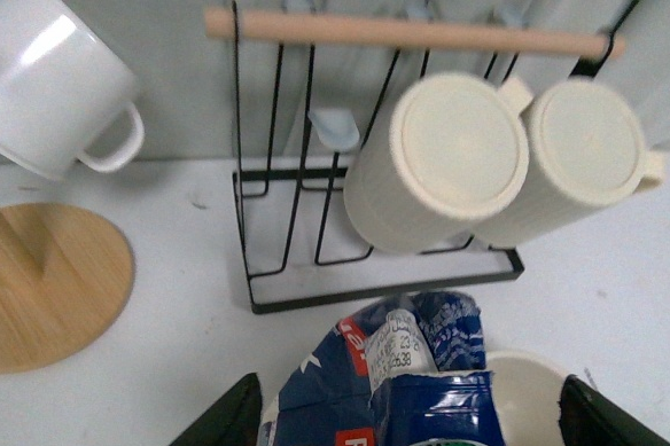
L/R of the small white mug near (57,85) w.r.t. gripper: Left
end effector advance needed to reach the small white mug near (57,85): 5.4 inches
wrist cam up-down from the gripper's centerline to the small white mug near (57,85): 1.8 inches up
